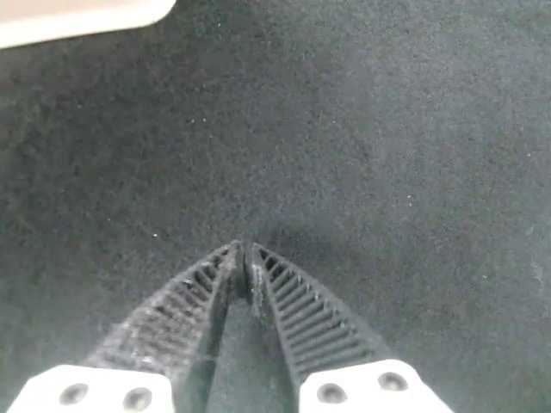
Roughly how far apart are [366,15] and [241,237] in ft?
0.333

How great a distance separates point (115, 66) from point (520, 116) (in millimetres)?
157

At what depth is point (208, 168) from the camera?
140mm

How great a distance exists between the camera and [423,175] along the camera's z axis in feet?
0.487

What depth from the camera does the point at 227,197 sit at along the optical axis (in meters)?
0.139

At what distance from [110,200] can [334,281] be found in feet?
0.271

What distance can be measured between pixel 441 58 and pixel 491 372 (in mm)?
120

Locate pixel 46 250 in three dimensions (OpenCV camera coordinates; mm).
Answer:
(-74, 17, 129)

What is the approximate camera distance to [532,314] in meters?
0.144

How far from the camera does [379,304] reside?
5.45 inches

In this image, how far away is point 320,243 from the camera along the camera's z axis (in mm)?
140

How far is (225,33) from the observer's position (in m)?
0.149

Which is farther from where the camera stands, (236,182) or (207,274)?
(236,182)

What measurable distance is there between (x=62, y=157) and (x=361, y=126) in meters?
0.107

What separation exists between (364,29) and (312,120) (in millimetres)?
44

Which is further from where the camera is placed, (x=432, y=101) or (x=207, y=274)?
(x=432, y=101)

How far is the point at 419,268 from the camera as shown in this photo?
0.467 ft

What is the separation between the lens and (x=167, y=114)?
0.141 meters

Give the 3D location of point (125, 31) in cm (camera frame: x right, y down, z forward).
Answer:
(-5.3, -6.2, 14.4)

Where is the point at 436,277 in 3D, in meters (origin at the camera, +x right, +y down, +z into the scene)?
(0.060, 0.028, 0.143)

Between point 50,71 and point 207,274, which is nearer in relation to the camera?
point 207,274
